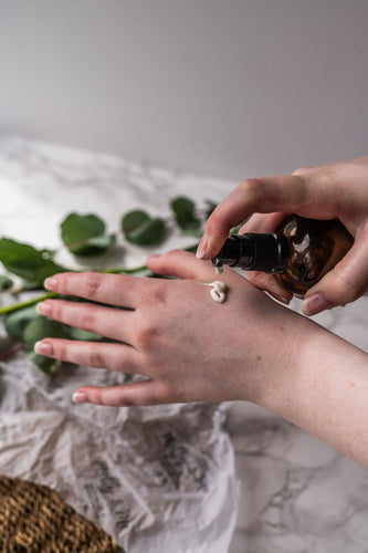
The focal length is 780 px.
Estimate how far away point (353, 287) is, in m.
0.489
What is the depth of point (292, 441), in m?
0.633
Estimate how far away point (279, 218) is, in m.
0.534
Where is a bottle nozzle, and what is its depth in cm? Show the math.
Position in the image: (254, 252)
Edge pixels: (212, 258), (288, 251)
Apparent span = sqrt((288 - 212)^2 + (258 - 251)^2) = 76 px
Real span ≈ 4.8 cm
Distance from the camera = focal length * real span / apparent span = 780 * 4.8 / 76 = 49.3 cm
